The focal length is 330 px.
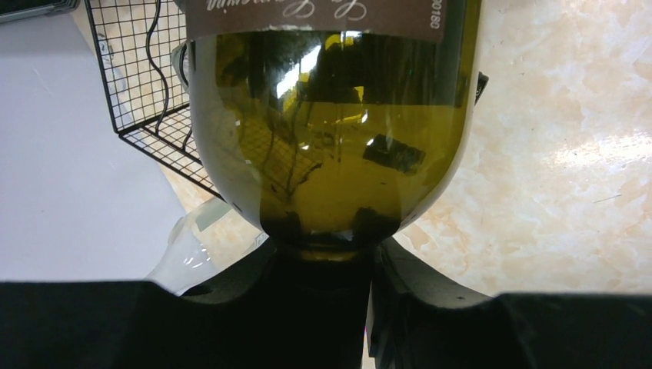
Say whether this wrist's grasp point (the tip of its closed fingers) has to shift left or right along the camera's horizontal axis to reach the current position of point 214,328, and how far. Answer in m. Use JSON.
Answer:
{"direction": "left", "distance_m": 0.017}

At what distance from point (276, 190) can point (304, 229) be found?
0.045 ft

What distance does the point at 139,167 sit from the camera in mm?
593

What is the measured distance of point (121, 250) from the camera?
559 mm

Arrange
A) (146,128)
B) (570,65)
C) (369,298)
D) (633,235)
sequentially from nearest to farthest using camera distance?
(369,298)
(570,65)
(633,235)
(146,128)

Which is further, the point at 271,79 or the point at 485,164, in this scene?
the point at 485,164

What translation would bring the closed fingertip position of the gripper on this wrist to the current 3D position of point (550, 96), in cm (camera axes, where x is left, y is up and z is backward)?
(-17.9, 9.1, -11.8)

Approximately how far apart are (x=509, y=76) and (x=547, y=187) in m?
0.110

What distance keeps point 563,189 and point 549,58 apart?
118 mm

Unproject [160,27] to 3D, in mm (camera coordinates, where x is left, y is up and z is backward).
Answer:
(229, 210, -440)

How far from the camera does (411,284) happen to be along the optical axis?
7.8 centimetres

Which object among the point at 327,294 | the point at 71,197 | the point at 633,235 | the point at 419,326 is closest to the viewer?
the point at 419,326

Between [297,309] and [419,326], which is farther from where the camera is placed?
[297,309]

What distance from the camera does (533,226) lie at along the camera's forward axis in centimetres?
32.8

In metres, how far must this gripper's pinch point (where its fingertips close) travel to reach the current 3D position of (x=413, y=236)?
0.281

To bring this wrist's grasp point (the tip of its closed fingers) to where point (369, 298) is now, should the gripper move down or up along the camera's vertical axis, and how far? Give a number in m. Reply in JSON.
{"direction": "down", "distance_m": 0.023}

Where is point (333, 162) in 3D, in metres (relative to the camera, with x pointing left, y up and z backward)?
(0.000, 0.005, -0.080)

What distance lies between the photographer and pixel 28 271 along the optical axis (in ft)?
1.512

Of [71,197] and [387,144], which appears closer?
[387,144]

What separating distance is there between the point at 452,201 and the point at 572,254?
0.401 ft

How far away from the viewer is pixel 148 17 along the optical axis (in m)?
0.438

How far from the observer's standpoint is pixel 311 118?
77 millimetres

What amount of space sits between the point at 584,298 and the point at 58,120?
0.657 metres

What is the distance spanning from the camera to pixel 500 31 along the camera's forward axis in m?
0.263

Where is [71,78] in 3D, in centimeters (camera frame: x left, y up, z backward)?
(41.3, 16.9, -52.1)

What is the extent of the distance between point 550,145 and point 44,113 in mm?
656

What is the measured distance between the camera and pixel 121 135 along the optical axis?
13.35 inches
